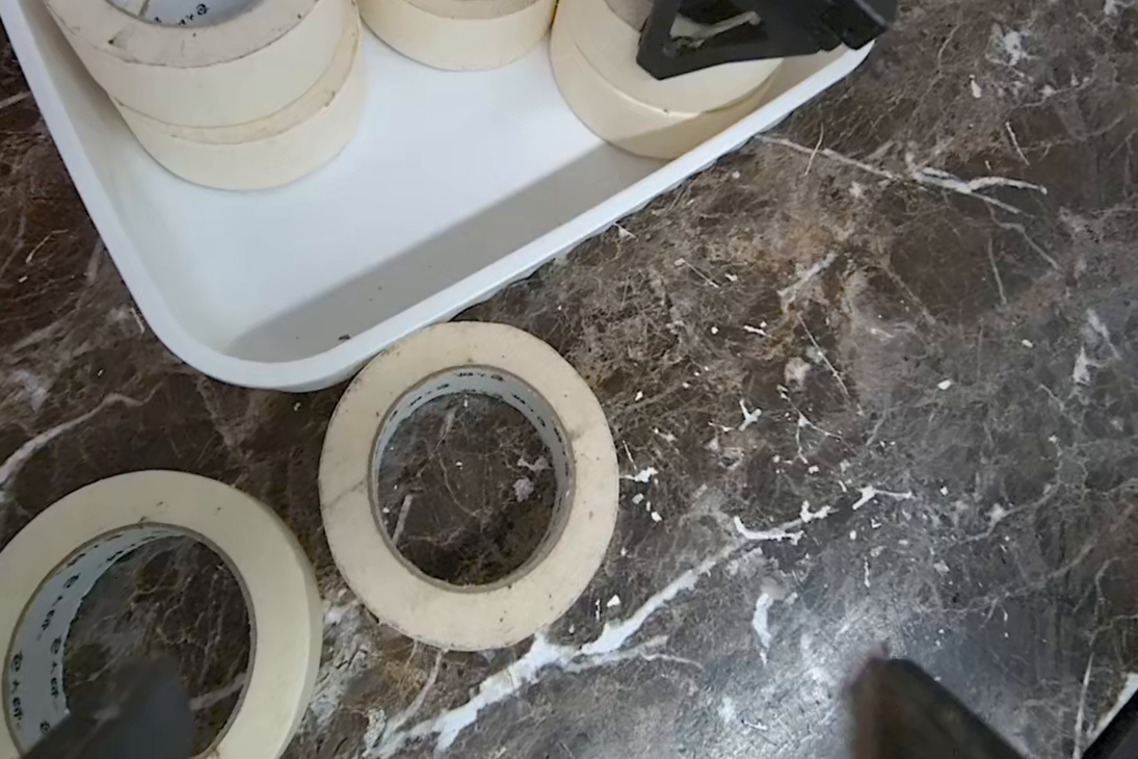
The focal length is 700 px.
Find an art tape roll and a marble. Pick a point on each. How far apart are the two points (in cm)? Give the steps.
Art tape roll: pixel (459, 357), depth ≈ 28.4 cm
Marble: pixel (979, 357), depth ≈ 35.7 cm
Gap across the image ≈ 25.9 cm
Depth gap = 35.7 - 28.4 = 7.3 cm
Distance = √(gap across the image² + depth gap²) = √(25.9² + 7.3²) = 26.9 cm
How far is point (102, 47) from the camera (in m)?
0.263
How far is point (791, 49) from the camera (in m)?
0.249
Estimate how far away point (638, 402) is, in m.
0.325
